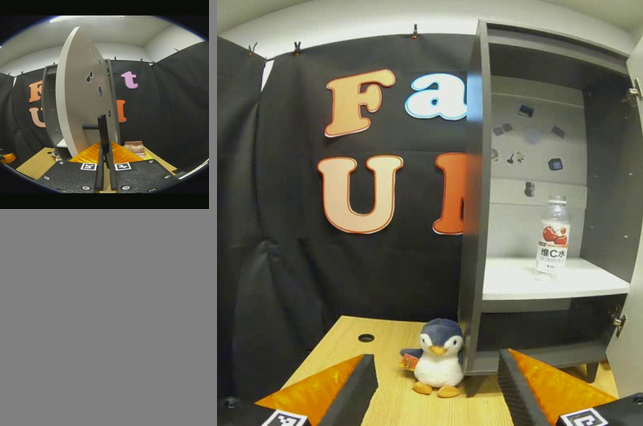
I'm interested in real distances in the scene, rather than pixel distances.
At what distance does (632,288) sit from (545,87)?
0.685 meters

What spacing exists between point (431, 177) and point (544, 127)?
1.368ft

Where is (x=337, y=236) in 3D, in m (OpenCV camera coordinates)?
(-0.352, 0.099, 0.953)

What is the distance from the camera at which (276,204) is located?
3.009 feet

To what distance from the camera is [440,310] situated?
0.926m

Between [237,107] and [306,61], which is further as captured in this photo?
[306,61]

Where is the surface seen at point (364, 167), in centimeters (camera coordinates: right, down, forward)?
(-23.8, -19.4, 91.9)

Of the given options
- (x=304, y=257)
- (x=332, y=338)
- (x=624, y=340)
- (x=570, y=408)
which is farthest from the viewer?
(x=304, y=257)

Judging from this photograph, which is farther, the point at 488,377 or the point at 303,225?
the point at 303,225

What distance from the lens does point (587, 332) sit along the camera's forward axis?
1.804 feet

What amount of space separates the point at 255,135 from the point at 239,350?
97.6 cm

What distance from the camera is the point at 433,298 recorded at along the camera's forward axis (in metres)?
0.923

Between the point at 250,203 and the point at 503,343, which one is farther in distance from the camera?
the point at 250,203

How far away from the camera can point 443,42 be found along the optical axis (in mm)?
887

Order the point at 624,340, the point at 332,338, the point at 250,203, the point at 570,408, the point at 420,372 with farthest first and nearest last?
the point at 250,203 → the point at 332,338 → the point at 420,372 → the point at 624,340 → the point at 570,408

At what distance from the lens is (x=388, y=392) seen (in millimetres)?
505

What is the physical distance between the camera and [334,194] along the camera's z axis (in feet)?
3.066

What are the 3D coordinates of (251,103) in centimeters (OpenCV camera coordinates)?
(-75.2, -55.6, 83.6)

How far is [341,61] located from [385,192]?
27.89 inches

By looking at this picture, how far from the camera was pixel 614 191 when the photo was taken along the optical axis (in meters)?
0.547

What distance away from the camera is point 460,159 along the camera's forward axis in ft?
2.871

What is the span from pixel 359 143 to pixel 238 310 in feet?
2.805
